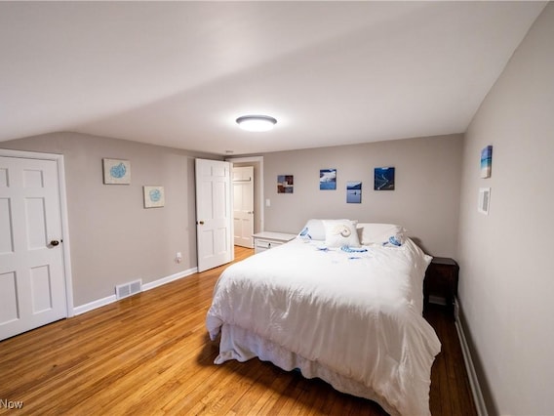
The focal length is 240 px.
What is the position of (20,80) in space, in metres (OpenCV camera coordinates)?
(-1.14, -0.57, 1.11)

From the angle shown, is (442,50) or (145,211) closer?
(442,50)

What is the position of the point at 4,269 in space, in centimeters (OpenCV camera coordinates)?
(-261, 58, 239)

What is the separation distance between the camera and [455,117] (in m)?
2.32

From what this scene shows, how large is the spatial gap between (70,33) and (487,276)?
2.47m

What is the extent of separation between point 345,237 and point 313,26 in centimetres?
243

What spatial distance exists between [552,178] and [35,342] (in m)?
3.90

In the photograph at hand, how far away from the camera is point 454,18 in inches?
38.1

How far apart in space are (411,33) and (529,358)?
1417mm

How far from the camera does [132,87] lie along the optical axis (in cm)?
150

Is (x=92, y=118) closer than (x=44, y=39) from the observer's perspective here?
No

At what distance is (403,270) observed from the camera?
2.10 m

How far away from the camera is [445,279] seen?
2744 millimetres

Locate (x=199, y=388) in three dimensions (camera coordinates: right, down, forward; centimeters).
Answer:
(-56, 131, 180)

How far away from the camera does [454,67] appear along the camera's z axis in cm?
137

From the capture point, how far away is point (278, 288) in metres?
1.91

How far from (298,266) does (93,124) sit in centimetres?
245

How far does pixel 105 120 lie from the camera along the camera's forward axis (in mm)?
2330

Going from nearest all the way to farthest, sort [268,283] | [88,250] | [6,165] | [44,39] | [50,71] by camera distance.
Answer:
[44,39], [50,71], [268,283], [6,165], [88,250]

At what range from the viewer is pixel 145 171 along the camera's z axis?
3557mm

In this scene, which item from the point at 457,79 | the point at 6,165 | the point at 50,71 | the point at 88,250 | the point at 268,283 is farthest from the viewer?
the point at 88,250

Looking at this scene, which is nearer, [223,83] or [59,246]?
[223,83]

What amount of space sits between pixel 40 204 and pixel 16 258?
56 centimetres
